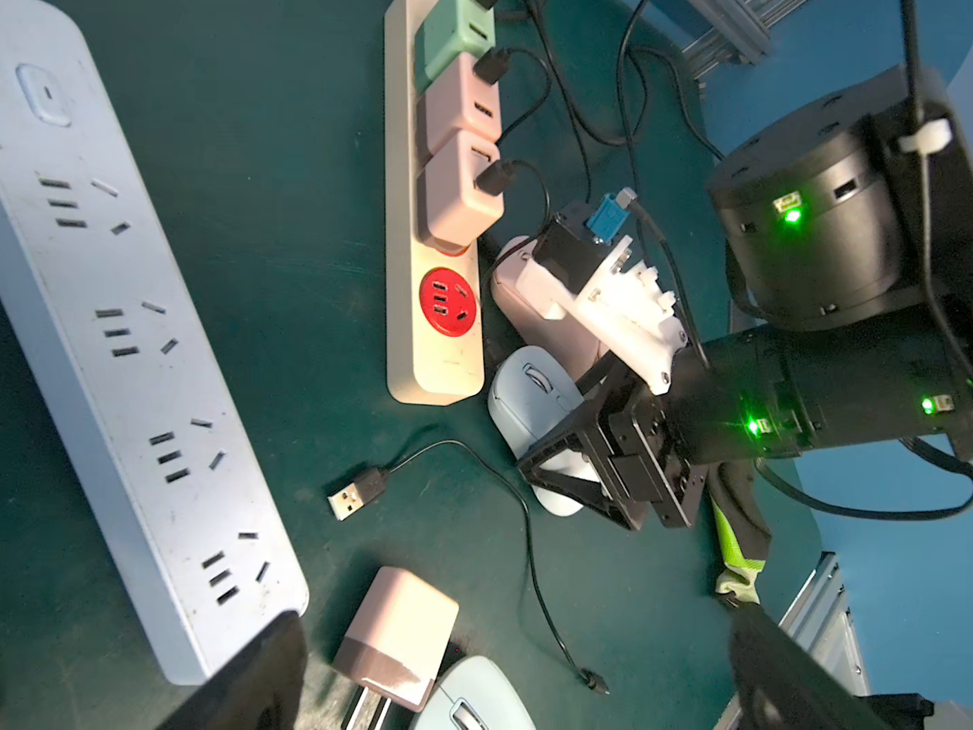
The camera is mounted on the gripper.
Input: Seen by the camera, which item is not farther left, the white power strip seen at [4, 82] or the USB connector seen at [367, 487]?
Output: The USB connector
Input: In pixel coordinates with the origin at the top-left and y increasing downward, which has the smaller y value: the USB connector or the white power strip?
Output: The white power strip
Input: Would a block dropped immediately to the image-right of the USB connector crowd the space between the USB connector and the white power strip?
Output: No
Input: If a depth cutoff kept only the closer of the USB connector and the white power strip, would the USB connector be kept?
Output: No
